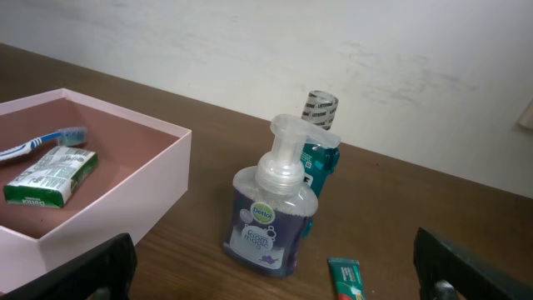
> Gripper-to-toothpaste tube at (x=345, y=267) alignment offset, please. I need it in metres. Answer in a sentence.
Lining the jaws up with the toothpaste tube at (x=345, y=267) requires a translation of 0.089 metres right and 0.171 metres down.
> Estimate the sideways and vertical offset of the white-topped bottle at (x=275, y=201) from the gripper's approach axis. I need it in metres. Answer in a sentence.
Aligning the claw with the white-topped bottle at (x=275, y=201) in the gripper's frame takes 0.009 metres right and 0.065 metres down.
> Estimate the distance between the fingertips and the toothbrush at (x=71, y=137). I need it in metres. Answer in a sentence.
Distance from the claw tips to the toothbrush at (x=71, y=137) is estimated at 0.366 metres.
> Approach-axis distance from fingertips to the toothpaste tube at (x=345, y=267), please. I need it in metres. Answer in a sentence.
In the pointing direction, the distance still to close between the jaws and the toothpaste tube at (x=345, y=267) is 0.145 metres.
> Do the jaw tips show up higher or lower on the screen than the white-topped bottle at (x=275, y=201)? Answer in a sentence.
In the picture, the jaw tips appear lower than the white-topped bottle at (x=275, y=201).
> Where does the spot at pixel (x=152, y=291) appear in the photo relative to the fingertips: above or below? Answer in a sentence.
In the photo, the spot at pixel (x=152, y=291) is below the fingertips.
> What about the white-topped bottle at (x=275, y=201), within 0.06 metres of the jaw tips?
no
